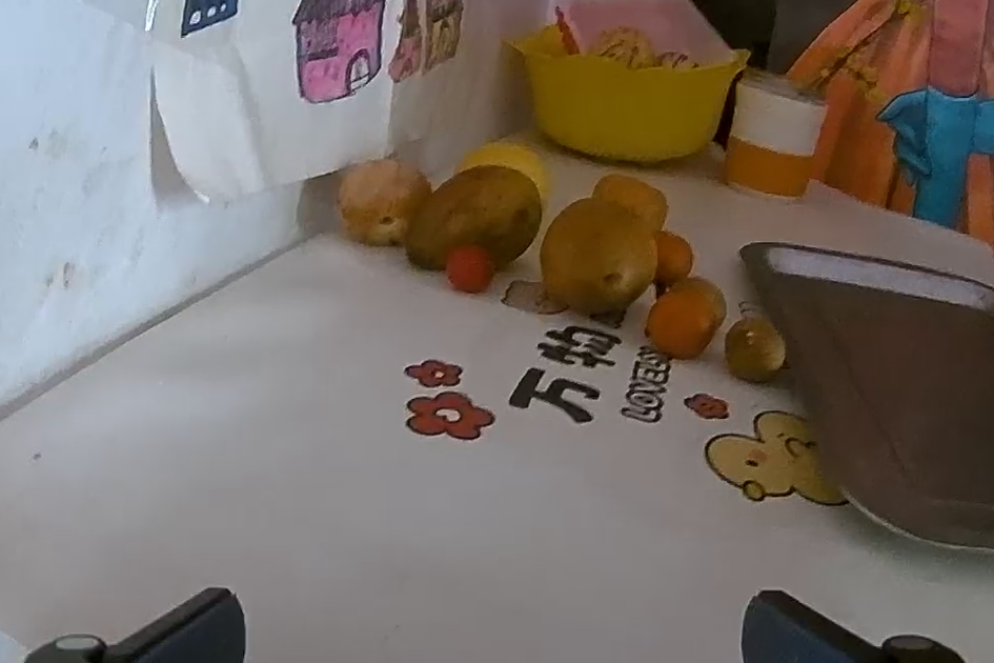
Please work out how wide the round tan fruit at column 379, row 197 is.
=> 1.7 in, roughly.
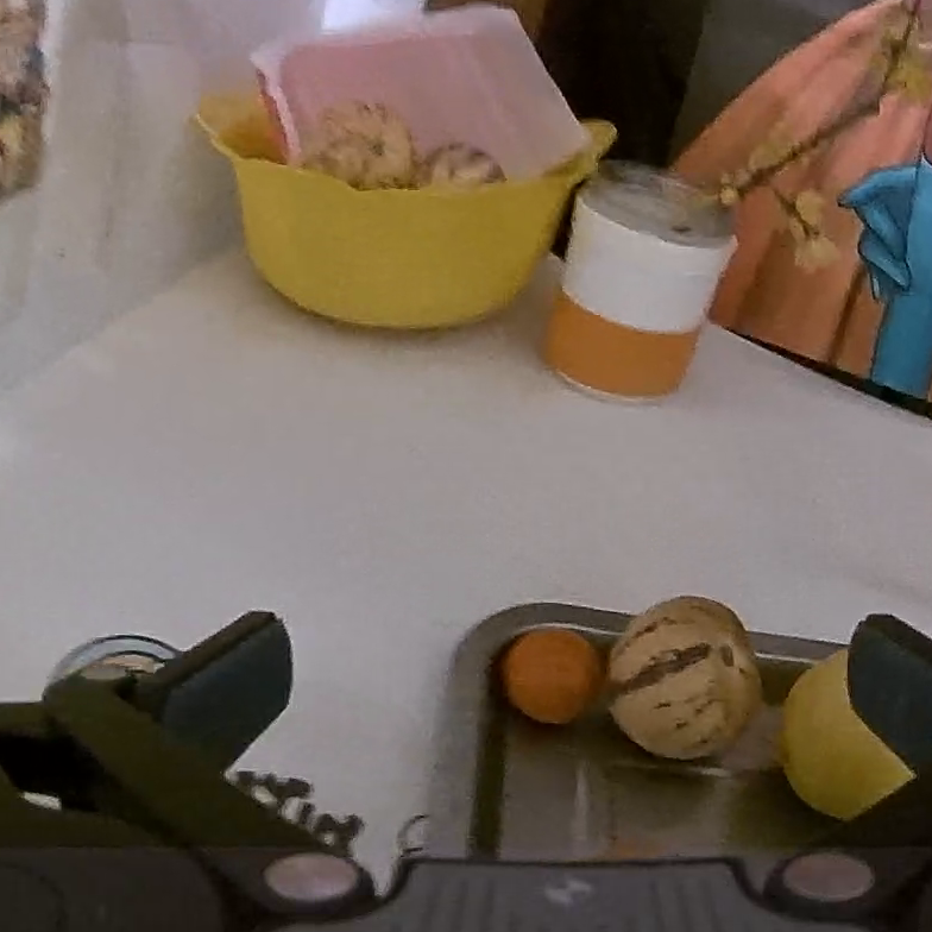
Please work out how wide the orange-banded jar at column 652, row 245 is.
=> 3.0 in, roughly.
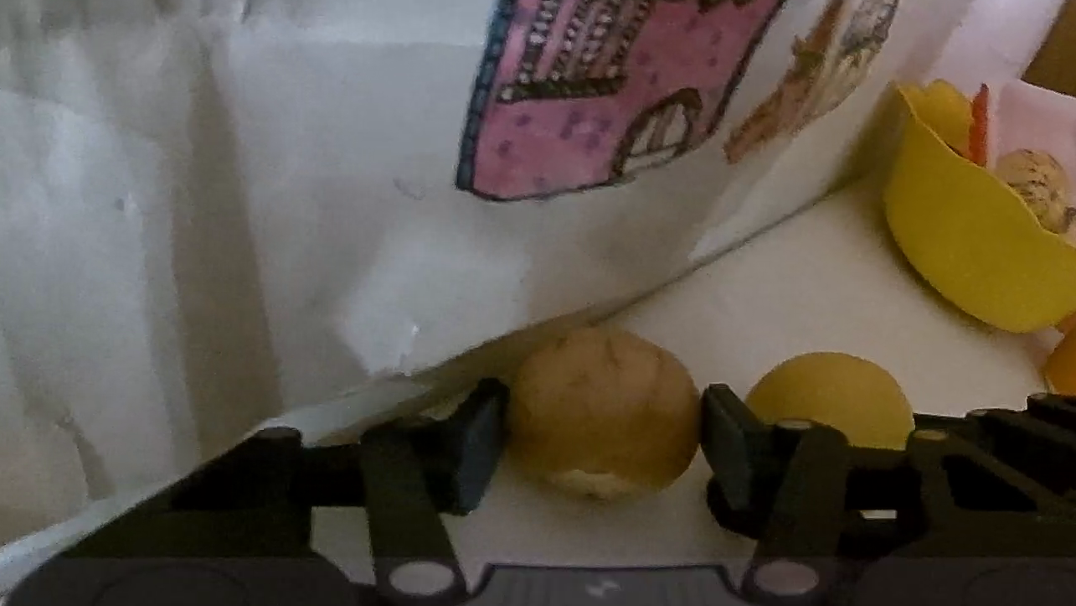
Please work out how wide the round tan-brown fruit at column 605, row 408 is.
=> 1.7 in, roughly.
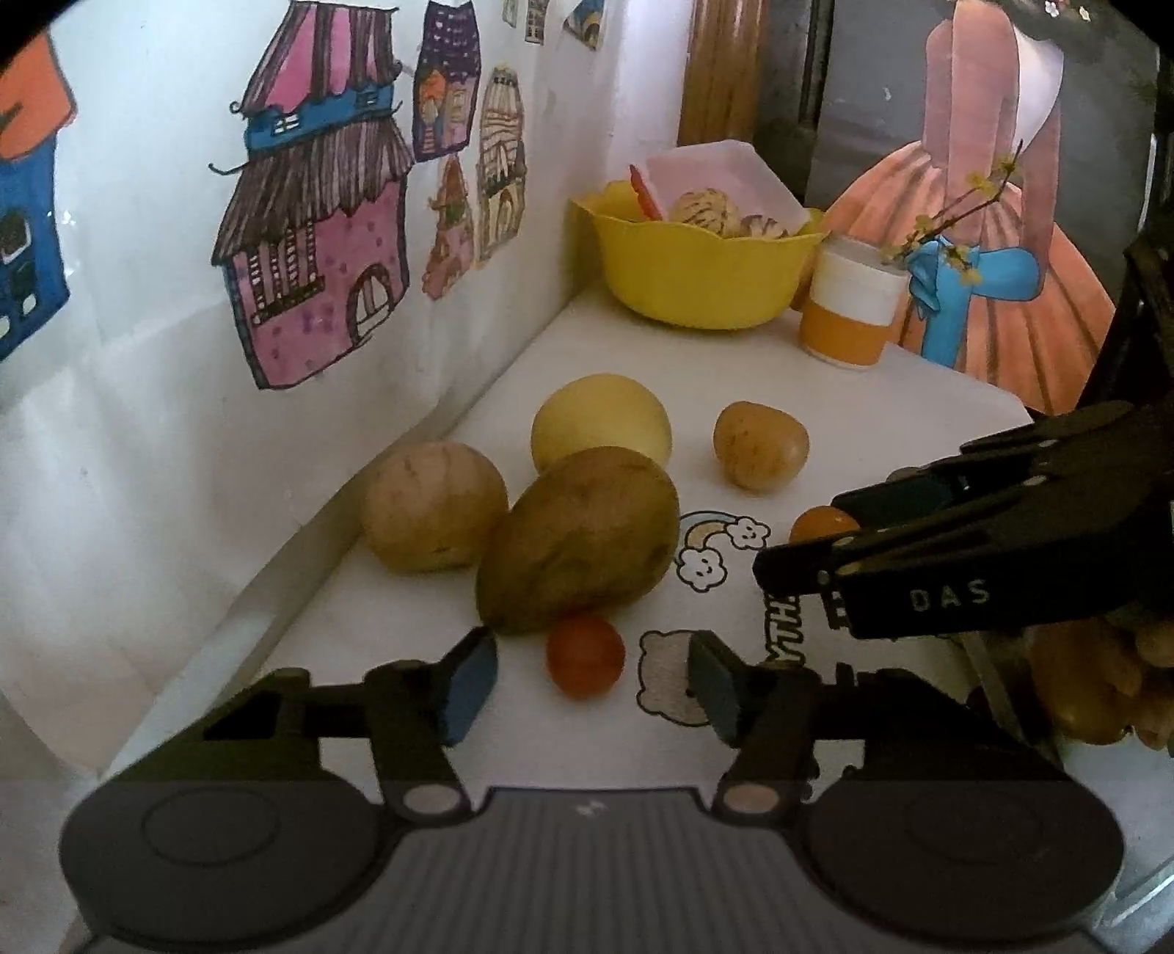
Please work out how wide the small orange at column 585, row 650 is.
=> 0.9 in, roughly.
